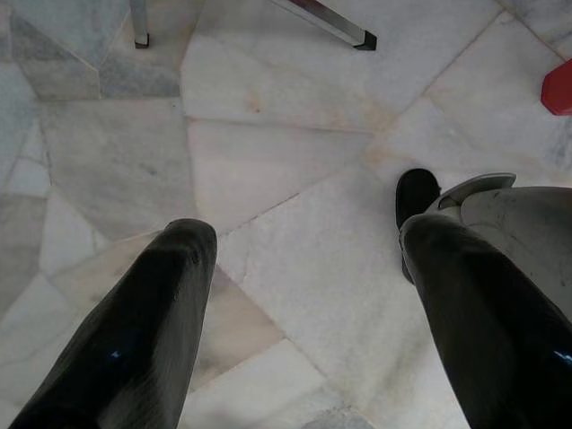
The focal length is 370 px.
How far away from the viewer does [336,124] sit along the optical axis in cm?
61.3

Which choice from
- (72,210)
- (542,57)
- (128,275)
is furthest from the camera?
(72,210)

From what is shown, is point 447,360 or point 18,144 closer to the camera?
point 447,360

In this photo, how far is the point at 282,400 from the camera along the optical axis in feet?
2.239

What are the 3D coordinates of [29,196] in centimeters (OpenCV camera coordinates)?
(-51.6, -3.7, 73.7)

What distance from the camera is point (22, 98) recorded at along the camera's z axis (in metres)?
0.715

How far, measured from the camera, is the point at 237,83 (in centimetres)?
63.4

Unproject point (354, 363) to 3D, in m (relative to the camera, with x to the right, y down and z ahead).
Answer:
(0.122, 0.267, 0.650)

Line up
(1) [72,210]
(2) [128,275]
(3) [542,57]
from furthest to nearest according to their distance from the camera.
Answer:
(1) [72,210], (3) [542,57], (2) [128,275]

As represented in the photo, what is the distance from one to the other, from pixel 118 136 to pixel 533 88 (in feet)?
2.341

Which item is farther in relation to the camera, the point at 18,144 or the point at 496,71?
the point at 18,144

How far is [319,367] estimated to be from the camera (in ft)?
2.172

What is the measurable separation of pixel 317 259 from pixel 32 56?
2.176 feet

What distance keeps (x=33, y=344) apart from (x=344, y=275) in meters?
0.677

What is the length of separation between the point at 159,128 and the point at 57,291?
0.402 metres

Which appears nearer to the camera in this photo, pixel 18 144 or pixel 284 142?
pixel 284 142

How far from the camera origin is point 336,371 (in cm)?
65.7

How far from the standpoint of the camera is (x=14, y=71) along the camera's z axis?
71.2 cm

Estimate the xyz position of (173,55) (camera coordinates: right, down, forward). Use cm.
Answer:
(-19.9, -28.3, 64.8)

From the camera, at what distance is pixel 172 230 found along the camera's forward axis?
9.0 cm

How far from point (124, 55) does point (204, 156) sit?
238 millimetres

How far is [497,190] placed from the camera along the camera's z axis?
0.956ft

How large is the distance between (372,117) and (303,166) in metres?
0.140
